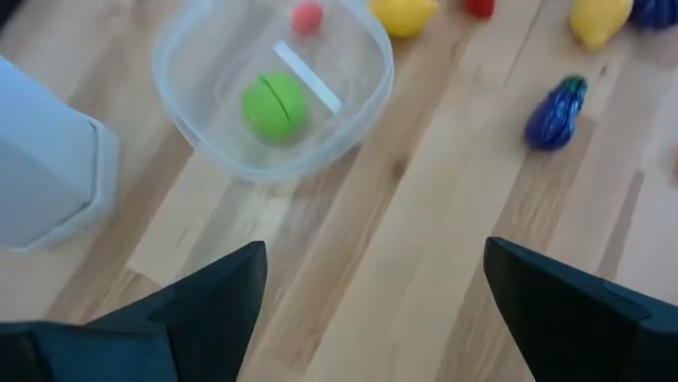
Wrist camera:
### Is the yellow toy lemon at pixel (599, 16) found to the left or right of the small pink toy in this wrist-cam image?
Right.

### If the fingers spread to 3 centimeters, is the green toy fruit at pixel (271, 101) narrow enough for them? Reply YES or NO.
NO.

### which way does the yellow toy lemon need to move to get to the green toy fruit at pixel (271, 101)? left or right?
Left.

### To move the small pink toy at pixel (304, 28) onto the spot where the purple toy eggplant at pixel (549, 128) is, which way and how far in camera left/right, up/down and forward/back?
Right 20.1 centimeters, down 9.6 centimeters and back 3.2 centimeters.

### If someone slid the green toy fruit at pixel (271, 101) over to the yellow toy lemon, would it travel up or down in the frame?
Up.

